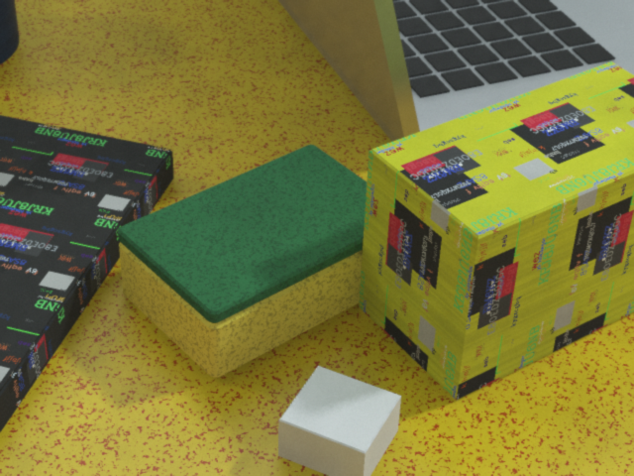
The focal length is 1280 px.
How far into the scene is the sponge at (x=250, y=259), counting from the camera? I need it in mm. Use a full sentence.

Relative to the camera, the sponge at (x=250, y=259) sits at a depth of 482 mm.

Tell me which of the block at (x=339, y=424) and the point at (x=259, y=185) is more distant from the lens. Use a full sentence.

Given the block at (x=339, y=424) and the point at (x=259, y=185), the farther one from the lens is the point at (x=259, y=185).

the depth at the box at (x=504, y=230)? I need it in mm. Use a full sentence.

From the viewpoint of this photo, the box at (x=504, y=230) is 433 mm away.

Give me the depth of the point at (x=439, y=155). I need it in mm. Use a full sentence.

The point at (x=439, y=155) lies at roughly 464 mm from the camera.

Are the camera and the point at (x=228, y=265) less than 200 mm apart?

no

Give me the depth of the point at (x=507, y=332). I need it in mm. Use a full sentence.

From the look of it, the point at (x=507, y=332) is 469 mm from the camera.

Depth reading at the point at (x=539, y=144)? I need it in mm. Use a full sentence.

The estimated depth of the point at (x=539, y=144) from the camera is 471 mm.

